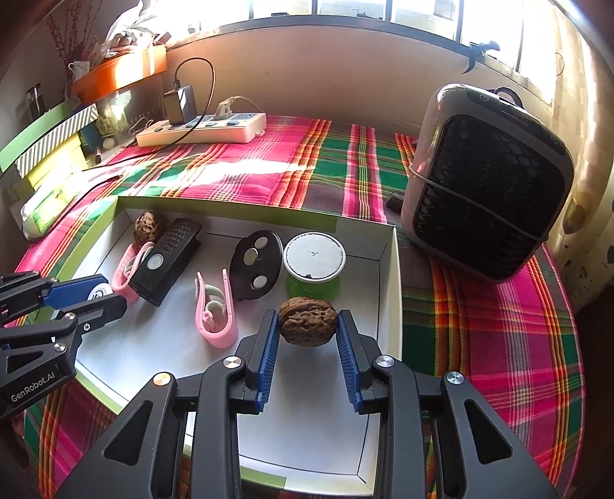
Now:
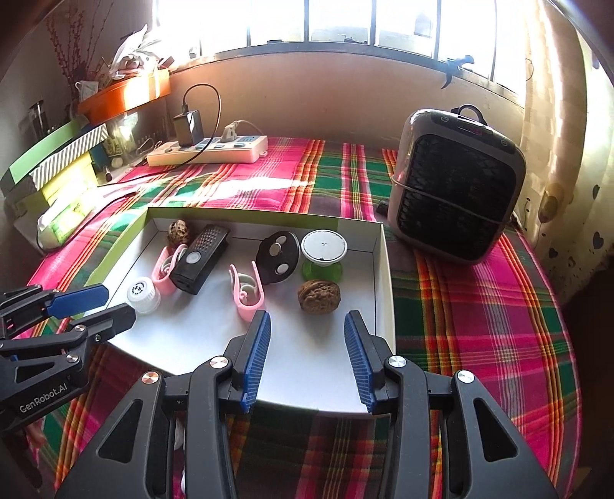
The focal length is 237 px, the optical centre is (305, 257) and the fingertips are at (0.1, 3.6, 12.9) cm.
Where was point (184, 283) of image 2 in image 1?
[143, 293]
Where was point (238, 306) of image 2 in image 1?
[199, 330]
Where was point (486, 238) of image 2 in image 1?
[519, 253]
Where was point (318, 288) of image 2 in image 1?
[307, 310]
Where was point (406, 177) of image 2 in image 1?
[429, 168]
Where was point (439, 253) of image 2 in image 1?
[461, 268]
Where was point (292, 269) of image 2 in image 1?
[272, 284]
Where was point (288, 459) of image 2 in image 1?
out of view
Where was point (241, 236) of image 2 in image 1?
[217, 232]
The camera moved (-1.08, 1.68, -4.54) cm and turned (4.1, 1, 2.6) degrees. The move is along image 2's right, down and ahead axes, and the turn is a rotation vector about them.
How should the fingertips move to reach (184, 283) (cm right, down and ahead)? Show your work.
Same point in image 1: (143, 293)
Lens distortion: too large to triangulate
Depth by eye ≈ 16.7 cm
Right of the camera ≈ -9.5 cm
Down from the camera ≈ 2.0 cm
From the fingertips = (right, down, depth) - fingertips = (-9.5, 2.0, 16.7) - (0.1, 3.6, 12.9) = (-9.6, -1.6, 3.8) cm
Would closing now pinch that exact spot? no
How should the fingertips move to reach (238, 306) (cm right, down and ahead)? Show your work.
Same point in image 1: (199, 330)
Lens distortion: too large to triangulate
Depth by eye ≈ 15.5 cm
Right of the camera ≈ -4.6 cm
Down from the camera ≈ 3.3 cm
From the fingertips = (right, down, depth) - fingertips = (-4.6, 3.3, 15.5) - (0.1, 3.6, 12.9) = (-4.7, -0.3, 2.6) cm
Would closing now pinch that exact spot? no
